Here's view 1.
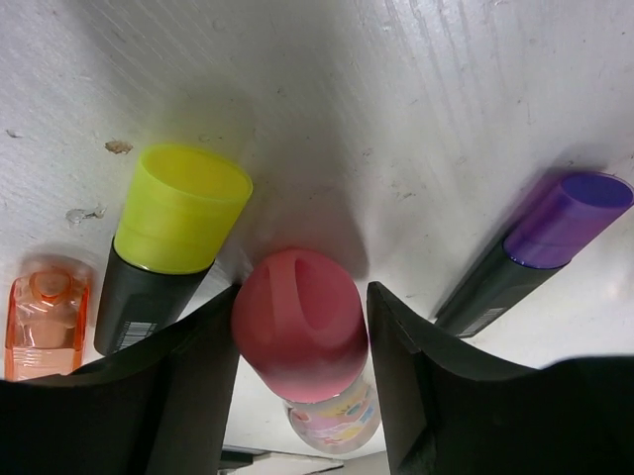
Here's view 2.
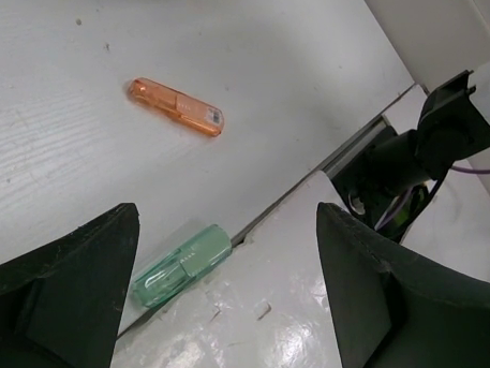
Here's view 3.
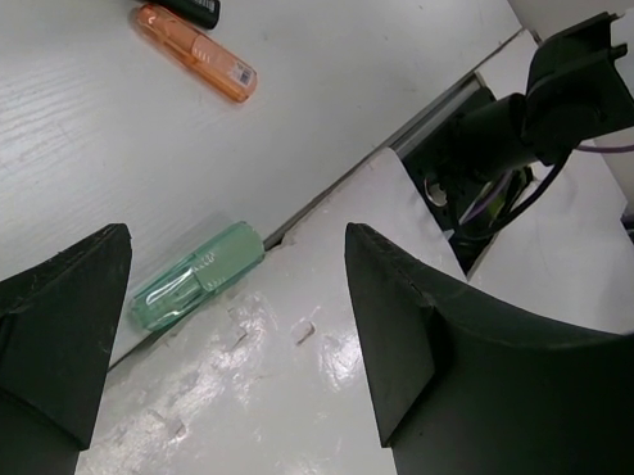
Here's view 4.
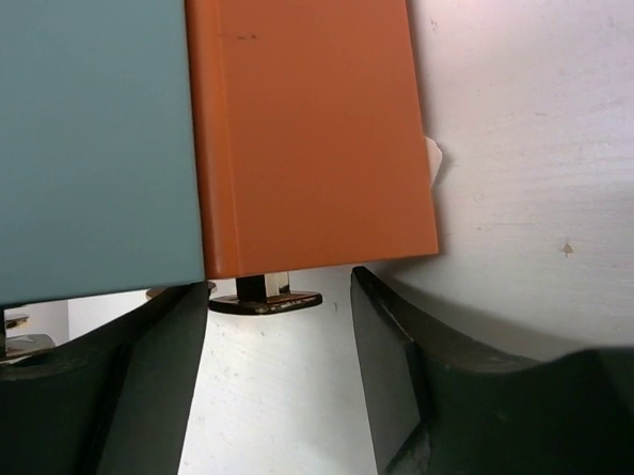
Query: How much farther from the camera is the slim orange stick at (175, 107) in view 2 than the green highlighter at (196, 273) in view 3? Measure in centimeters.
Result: 7.7 centimeters.
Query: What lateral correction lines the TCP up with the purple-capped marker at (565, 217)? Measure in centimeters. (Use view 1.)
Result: Right by 8.0 centimeters.
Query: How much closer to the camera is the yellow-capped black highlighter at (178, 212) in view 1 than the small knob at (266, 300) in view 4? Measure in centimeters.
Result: 3.1 centimeters.
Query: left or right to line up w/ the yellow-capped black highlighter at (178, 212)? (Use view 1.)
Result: Left.
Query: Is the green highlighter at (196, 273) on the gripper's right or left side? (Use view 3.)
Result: Left.
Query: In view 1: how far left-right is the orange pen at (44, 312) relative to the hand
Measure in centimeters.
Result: Left by 8.0 centimeters.
